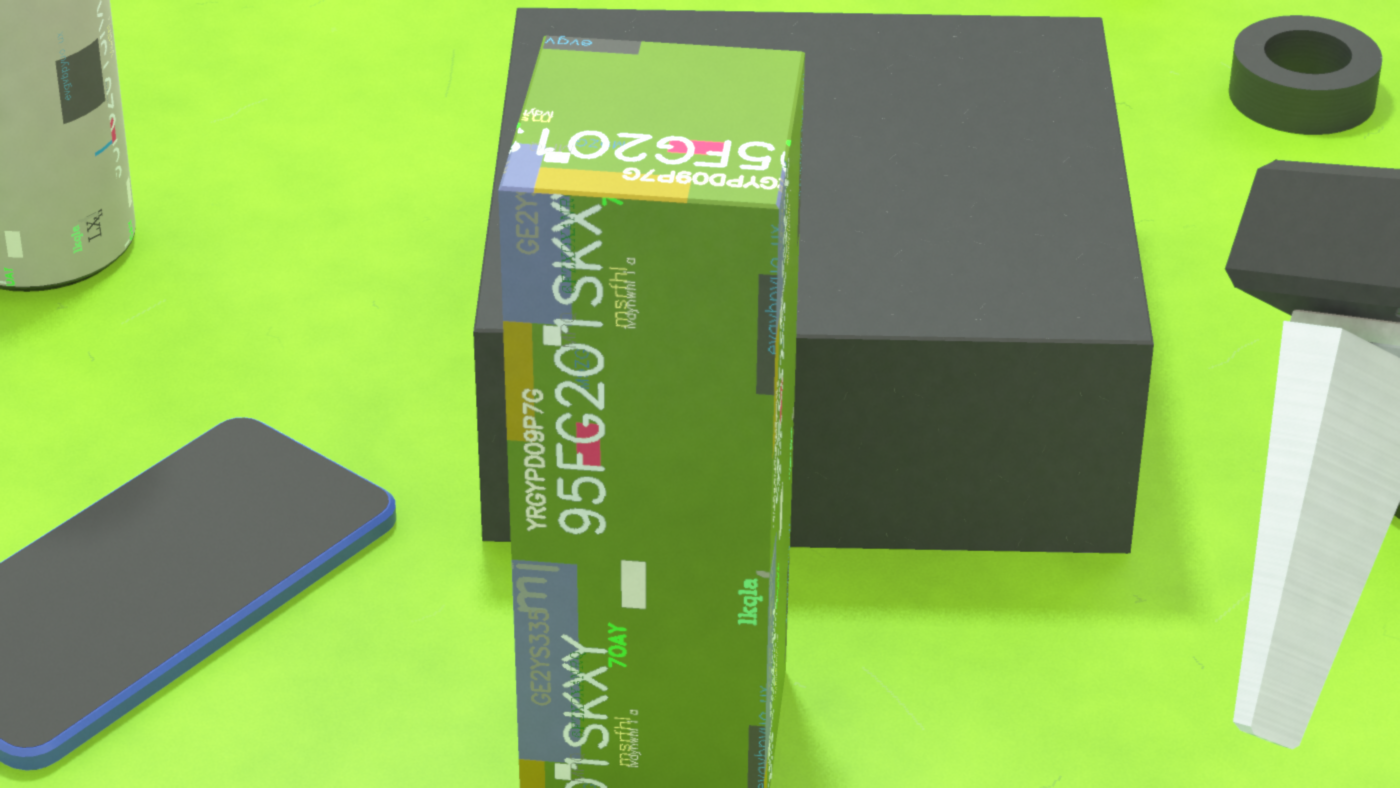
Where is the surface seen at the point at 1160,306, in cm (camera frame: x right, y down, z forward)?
(15.4, -2.9, 108.0)

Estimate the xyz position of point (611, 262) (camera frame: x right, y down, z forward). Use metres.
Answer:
(-0.021, -0.031, 0.765)

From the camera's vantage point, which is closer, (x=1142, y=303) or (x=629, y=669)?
(x=629, y=669)

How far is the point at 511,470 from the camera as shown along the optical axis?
80.6 cm

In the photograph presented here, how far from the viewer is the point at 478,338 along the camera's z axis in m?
0.931

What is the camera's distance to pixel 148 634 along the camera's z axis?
92.9cm

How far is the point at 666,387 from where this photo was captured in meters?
0.785

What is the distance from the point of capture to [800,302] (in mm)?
942

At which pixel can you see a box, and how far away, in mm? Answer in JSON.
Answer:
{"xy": [651, 409], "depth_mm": 790}

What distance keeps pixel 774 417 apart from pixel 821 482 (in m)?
0.172

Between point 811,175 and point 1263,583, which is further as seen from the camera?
point 811,175

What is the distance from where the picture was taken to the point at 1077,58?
41.55 inches

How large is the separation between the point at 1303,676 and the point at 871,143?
321 millimetres

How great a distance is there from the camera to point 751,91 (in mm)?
792

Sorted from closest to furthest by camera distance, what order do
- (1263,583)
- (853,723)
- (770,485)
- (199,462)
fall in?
(1263,583) < (770,485) < (853,723) < (199,462)

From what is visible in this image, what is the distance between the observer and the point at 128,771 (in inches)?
35.23

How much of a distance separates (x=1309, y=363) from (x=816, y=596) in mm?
253

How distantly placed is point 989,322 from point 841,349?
0.144 feet
